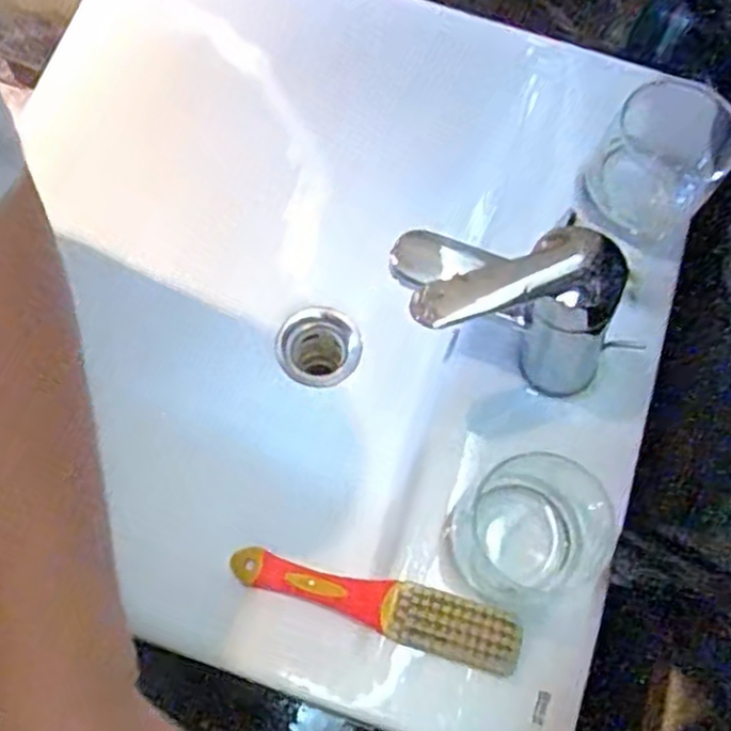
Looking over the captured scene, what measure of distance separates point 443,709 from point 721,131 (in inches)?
14.31

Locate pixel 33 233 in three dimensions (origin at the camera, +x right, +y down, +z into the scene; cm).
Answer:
(-13.2, -5.3, 31.7)

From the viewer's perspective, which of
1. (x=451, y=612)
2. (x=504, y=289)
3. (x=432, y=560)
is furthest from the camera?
(x=432, y=560)

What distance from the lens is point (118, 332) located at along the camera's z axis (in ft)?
1.73

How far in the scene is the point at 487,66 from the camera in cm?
54.8

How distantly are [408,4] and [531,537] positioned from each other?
370 millimetres

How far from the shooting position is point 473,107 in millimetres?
558

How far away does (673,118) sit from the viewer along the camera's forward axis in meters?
0.49

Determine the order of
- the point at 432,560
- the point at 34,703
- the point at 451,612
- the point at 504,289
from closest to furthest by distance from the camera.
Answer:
the point at 34,703
the point at 504,289
the point at 451,612
the point at 432,560

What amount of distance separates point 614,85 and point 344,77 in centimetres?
17.8

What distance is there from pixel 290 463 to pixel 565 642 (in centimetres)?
20.4

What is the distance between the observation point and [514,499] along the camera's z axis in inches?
17.35

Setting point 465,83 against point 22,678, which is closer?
point 22,678

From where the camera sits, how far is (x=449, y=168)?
1.866 ft

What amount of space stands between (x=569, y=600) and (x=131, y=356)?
0.31 m

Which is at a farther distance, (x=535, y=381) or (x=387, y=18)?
(x=387, y=18)

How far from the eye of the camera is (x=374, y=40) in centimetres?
56.1

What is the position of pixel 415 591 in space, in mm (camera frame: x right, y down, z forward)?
(27, 122, 425)

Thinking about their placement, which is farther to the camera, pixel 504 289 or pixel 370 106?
pixel 370 106

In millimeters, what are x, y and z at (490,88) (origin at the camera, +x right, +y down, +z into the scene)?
(83, -185, 549)

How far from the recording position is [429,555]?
463 millimetres

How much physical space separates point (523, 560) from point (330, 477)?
14.0cm

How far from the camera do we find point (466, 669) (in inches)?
16.58
